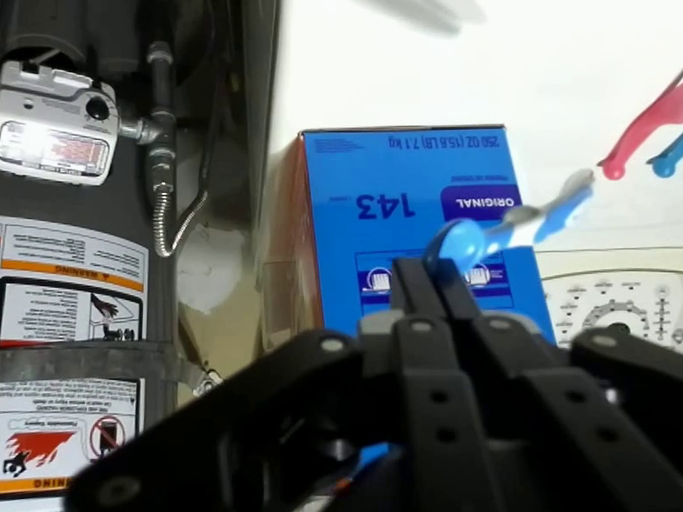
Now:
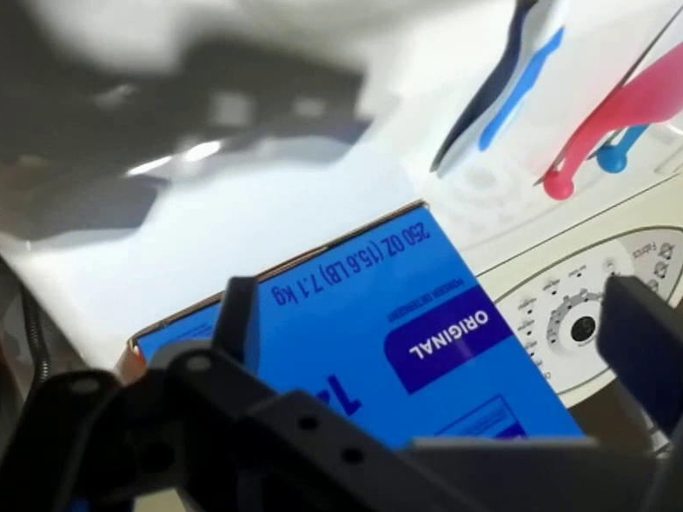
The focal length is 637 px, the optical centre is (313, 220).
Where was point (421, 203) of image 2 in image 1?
[502, 126]
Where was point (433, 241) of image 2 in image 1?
[499, 149]
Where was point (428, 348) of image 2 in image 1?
[468, 204]
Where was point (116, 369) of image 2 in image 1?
[283, 151]
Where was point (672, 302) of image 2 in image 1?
out of view
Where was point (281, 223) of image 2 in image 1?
[409, 91]
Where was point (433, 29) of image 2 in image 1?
out of view
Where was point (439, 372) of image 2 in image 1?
[468, 218]
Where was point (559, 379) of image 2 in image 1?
hidden
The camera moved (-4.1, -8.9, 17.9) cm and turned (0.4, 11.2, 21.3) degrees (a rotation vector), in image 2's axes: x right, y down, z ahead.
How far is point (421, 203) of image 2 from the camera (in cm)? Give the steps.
In image 1: (502, 126)
Lens distortion: small
With the camera's turn undone = (502, 126) rotated by (-0.4, -11.2, -21.3) degrees = (331, 96)
Disparity in y = 96 − 203 = -107 px
Pixels from centre = 96 − 220 = -124 px
Depth = (focal length × move down − pixels from centre × move ahead) / disparity = (637 × (-8.9) − (-124) × 17.9) / (-107) = (-5669.3 − (-2219.6)) / (-107) = -3449.7 / (-107) = 32.2 cm
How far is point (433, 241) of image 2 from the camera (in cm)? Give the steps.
In image 1: (499, 149)
Lens distortion: small
With the camera's turn undone = (499, 149) rotated by (-0.4, -11.2, -21.3) degrees = (336, 117)
Disparity in y = 117 − 241 = -124 px
Pixels from centre = 117 − 220 = -103 px
Depth = (focal length × move down − pixels from centre × move ahead) / disparity = (637 × (-8.9) − (-103) × 17.9) / (-124) = (-5669.3 − (-1843.7)) / (-124) = -3825.6 / (-124) = 30.9 cm
